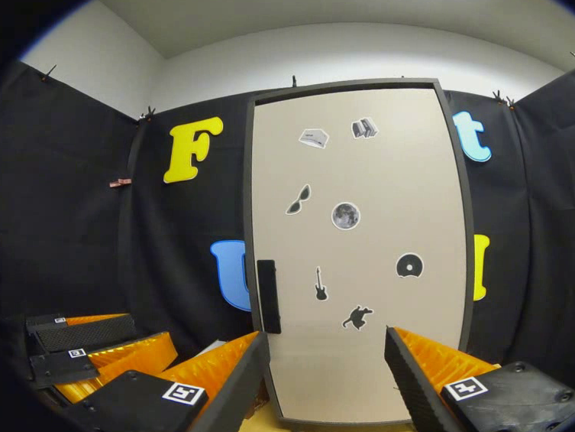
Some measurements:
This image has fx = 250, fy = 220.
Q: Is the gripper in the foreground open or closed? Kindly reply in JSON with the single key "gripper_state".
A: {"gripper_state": "open"}
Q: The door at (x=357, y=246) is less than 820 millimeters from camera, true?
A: yes
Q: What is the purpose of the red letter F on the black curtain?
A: The letter F is yellow rather than red, and its purpose cannot be determined from the photo.
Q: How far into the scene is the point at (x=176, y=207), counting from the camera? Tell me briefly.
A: 966 millimeters or so.
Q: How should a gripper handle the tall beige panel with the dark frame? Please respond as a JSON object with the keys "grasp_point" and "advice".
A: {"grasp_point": "the dark vertical handle on the left side", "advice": "Grip the handle firmly and move it slowly, without forcing it if it resists."}
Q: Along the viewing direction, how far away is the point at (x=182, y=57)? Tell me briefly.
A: The point at (x=182, y=57) sits about 1406 millimeters away.
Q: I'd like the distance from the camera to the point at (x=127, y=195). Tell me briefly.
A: That's 1013 millimeters.
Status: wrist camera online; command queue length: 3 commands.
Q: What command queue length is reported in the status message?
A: 3 commands
